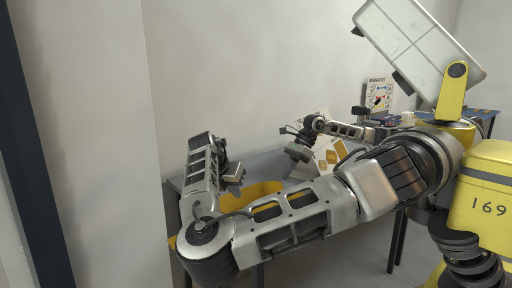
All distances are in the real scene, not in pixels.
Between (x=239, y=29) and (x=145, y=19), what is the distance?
0.440 m

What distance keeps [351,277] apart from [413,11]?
1593 mm

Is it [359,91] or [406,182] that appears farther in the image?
[359,91]

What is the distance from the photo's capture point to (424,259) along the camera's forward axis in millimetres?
1764

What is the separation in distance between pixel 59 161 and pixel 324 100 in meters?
1.541

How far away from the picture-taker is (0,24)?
1.716ft

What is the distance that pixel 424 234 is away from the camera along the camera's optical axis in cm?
202.8

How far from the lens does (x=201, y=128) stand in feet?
4.042

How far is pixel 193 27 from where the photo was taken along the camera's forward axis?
43.45 inches

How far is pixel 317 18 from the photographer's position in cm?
158.8

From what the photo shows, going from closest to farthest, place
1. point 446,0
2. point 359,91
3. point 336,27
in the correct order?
point 336,27, point 359,91, point 446,0

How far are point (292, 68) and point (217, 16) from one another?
55.5 cm

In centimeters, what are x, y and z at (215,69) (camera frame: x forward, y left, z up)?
(121.3, 18.9, 34.8)

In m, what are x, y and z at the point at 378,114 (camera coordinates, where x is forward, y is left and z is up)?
(2.391, -1.127, 0.271)

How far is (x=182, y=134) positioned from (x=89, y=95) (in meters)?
0.494

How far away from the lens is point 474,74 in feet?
1.470

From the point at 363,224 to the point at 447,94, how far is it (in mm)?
1938

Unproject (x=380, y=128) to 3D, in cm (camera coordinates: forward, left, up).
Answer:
(95.5, -45.7, 5.7)

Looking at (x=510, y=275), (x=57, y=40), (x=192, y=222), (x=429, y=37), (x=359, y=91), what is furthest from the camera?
(x=359, y=91)

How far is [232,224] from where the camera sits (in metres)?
0.366

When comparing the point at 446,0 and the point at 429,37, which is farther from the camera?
the point at 446,0

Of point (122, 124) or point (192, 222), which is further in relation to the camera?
point (122, 124)

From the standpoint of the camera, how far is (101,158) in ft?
2.484
